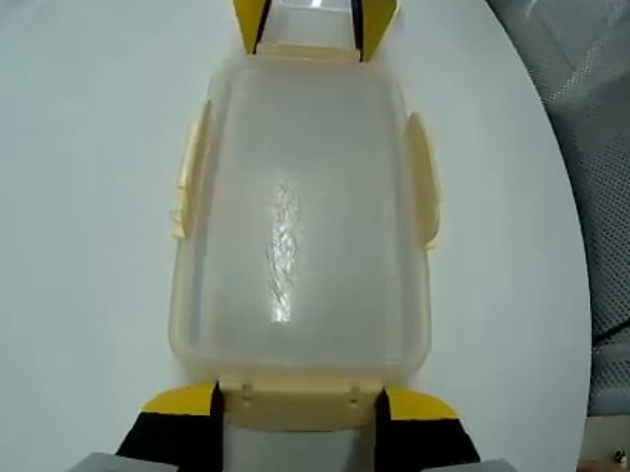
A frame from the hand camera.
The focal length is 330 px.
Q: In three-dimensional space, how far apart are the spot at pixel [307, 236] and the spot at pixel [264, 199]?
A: Roughly 26 millimetres.
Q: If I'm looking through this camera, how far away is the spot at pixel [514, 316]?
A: Approximately 141 millimetres.
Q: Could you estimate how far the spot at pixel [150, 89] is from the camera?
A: Estimated at 166 millimetres.
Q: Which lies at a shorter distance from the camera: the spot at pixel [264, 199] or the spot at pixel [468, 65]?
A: The spot at pixel [264, 199] is closest.
